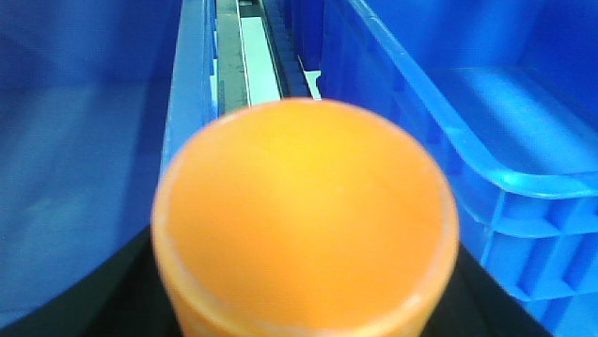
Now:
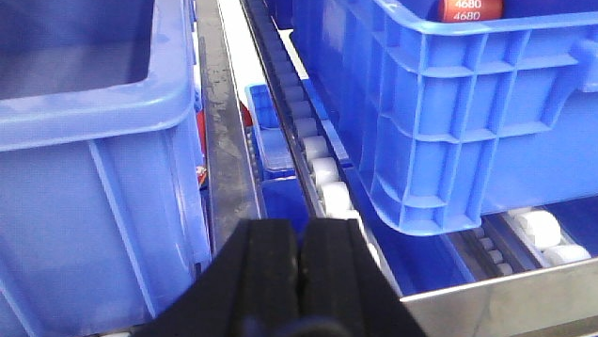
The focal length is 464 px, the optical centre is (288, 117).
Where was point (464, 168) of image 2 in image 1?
hidden
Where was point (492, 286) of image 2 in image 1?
out of view
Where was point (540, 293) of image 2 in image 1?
out of view
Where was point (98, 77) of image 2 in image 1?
[106, 125]
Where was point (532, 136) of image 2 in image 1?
out of view
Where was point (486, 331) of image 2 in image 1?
out of view
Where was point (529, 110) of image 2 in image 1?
out of view
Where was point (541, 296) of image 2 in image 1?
out of view
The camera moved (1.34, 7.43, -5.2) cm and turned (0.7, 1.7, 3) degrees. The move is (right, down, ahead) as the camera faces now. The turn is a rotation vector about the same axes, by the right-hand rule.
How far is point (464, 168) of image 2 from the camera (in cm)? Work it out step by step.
In image 1: hidden, so can't triangulate
Estimated depth ≈ 31.6 cm
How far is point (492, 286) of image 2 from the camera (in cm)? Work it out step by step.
In image 1: out of view, so can't triangulate
Estimated depth ≈ 29.5 cm
